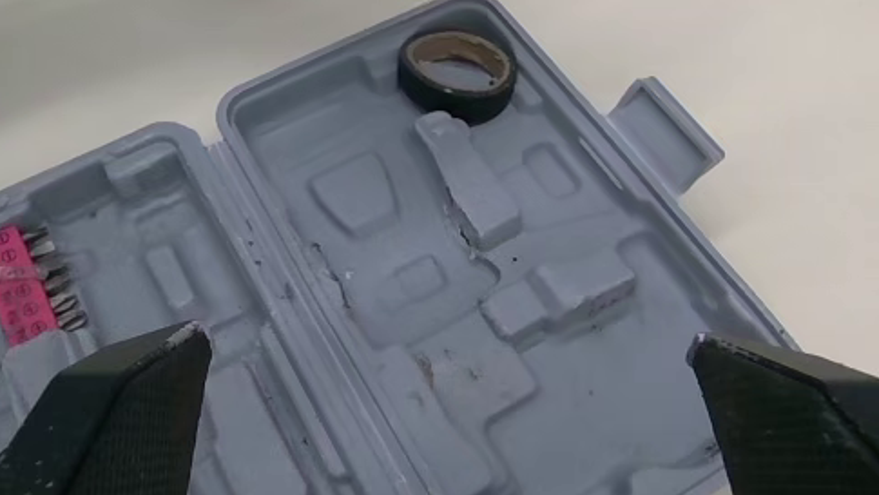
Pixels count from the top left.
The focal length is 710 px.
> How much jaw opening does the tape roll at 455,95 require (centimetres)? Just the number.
4.5
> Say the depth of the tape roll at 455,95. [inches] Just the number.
10.0
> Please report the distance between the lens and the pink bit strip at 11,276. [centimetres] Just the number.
23.1
